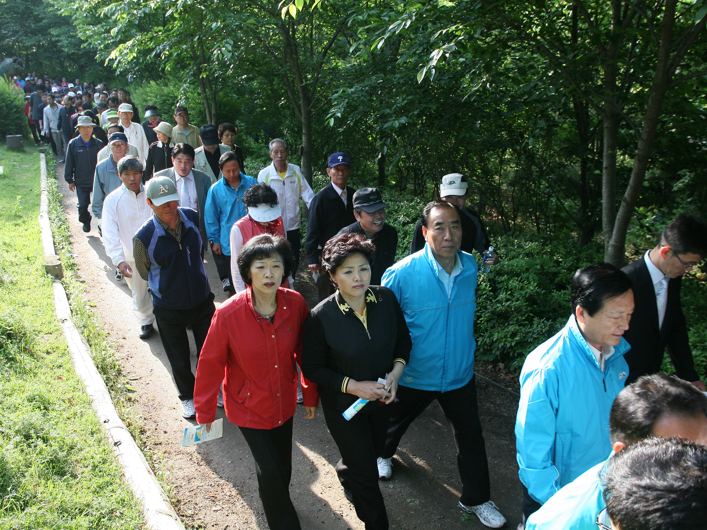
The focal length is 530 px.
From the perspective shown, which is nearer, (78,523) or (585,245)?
(78,523)

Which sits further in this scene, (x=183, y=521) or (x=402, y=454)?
(x=402, y=454)

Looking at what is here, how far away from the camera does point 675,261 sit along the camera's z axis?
3.26m

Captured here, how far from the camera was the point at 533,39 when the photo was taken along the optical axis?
514 centimetres

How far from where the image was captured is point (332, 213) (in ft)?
19.8

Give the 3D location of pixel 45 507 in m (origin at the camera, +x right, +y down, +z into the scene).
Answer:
(-1.91, 1.50, 3.27)

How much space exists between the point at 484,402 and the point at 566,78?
10.5 ft

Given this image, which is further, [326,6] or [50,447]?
[326,6]

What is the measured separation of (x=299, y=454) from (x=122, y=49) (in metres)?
8.18

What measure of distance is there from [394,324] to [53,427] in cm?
281

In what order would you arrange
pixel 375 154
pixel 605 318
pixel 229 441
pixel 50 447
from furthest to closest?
pixel 375 154, pixel 229 441, pixel 50 447, pixel 605 318

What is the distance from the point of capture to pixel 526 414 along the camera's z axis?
2471mm

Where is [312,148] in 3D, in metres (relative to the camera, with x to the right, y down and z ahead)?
(-0.83, -2.33, 10.62)

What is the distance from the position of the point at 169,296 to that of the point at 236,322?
5.35ft

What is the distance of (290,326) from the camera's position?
338 cm

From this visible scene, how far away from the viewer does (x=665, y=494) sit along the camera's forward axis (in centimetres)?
119

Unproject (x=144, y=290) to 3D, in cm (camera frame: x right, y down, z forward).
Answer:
(-247, 30, 625)

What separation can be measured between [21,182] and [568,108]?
13049 millimetres

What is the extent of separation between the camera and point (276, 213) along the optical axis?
16.8 feet

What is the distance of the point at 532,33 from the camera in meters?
5.46

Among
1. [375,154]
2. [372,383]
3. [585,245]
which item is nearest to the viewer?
[372,383]

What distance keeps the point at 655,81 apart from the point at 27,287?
7.41 metres

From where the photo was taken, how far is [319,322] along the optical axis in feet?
10.6
